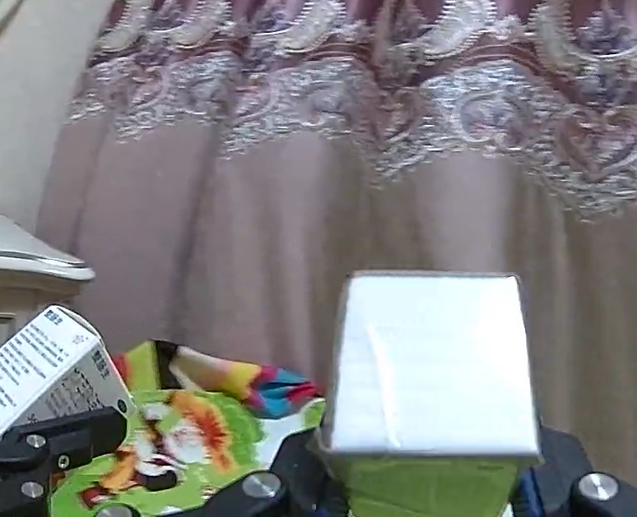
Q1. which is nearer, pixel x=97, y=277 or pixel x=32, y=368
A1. pixel x=32, y=368

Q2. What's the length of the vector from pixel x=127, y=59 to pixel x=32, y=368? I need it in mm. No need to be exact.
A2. 986

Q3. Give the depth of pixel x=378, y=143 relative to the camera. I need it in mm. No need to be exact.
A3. 729

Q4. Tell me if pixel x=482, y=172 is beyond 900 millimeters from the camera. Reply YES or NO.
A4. NO

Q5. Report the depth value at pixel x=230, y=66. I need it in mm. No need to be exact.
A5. 926

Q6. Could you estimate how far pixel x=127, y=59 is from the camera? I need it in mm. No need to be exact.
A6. 979

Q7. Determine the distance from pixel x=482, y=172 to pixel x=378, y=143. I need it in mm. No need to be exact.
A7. 161

